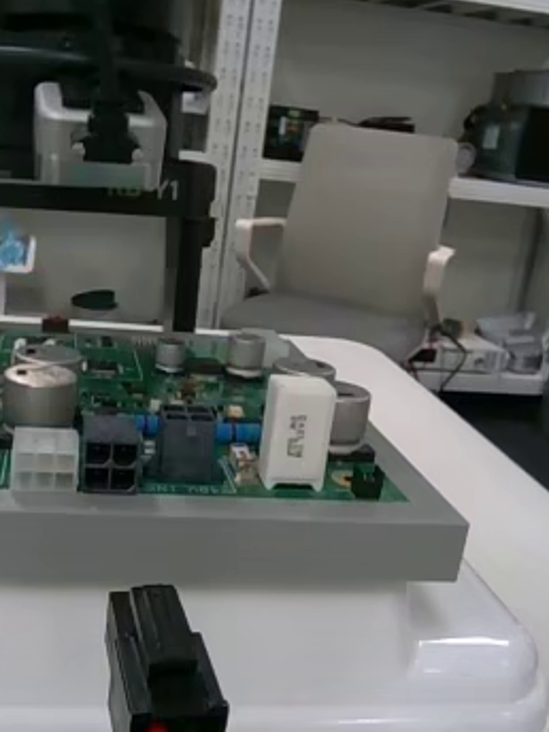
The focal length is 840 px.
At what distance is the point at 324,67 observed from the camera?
115.31 inches

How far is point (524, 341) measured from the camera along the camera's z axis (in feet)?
10.469

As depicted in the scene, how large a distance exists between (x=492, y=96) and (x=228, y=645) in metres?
3.217

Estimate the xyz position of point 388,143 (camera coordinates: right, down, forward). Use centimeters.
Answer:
(28.5, -56.3, 217.9)

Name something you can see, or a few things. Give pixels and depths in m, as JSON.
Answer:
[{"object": "small black plug", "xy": [164, 669], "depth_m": 0.105}, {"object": "board", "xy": [75, 447], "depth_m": 0.177}]

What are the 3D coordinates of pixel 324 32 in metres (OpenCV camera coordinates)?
(0.164, -1.126, 2.895)

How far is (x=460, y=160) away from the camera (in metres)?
3.018

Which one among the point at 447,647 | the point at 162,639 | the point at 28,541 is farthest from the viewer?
the point at 447,647

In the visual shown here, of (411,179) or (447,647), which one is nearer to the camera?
(447,647)

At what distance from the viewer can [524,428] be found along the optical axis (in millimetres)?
3193

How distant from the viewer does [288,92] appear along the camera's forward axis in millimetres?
2920

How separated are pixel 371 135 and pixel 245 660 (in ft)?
6.978

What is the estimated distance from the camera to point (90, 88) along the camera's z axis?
0.921ft

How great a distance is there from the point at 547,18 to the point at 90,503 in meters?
3.118

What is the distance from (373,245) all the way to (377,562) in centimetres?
203.0

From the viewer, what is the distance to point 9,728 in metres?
0.179

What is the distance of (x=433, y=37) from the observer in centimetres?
301.1

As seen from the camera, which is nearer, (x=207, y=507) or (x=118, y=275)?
(x=207, y=507)
